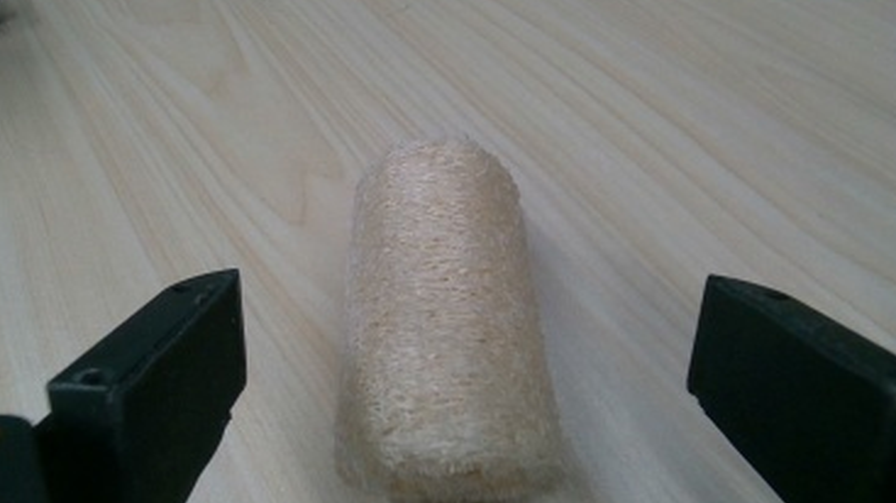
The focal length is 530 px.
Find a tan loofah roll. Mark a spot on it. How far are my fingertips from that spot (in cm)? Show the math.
Where the fingertips would meet: at (456, 287), depth ≈ 11.2 cm
Tan loofah roll: at (445, 418), depth ≈ 9.6 cm
Forward = object depth - fingertip depth = 9.6 - 11.2 = -1.6 cm
Right of the fingertips ≈ -0.3 cm
Down from the fingertips ≈ 2.3 cm
Distance = sqrt(forward^2 + right^2 + down^2) = sqrt((-1.6)^2 + (-0.3)^2 + 2.3^2) = 2.8 cm
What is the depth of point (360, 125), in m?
0.20
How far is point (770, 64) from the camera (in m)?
0.21
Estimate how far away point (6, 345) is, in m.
0.16
